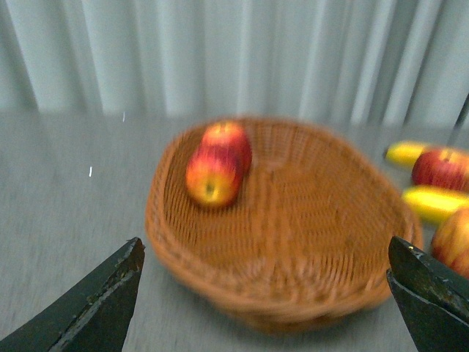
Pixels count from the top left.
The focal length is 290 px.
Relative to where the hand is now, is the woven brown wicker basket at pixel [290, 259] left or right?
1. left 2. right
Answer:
2
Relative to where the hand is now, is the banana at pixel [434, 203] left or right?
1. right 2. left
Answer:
1
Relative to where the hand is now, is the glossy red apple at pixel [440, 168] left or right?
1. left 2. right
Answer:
2
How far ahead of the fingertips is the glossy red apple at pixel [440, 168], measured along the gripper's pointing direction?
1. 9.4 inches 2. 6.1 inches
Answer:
1
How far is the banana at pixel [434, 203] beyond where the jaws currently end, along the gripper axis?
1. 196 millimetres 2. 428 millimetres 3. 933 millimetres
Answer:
1
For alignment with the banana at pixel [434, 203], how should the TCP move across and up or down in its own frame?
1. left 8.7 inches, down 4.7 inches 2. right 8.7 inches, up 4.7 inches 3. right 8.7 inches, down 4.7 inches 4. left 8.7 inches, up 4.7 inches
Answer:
3
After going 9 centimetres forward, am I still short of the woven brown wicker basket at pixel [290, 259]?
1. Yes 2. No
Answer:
1
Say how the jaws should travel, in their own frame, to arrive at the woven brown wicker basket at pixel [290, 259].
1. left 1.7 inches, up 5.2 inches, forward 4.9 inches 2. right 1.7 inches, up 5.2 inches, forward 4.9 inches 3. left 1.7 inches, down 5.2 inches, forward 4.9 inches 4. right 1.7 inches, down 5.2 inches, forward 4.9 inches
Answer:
4
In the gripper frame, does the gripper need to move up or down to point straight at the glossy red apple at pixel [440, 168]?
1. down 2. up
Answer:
1
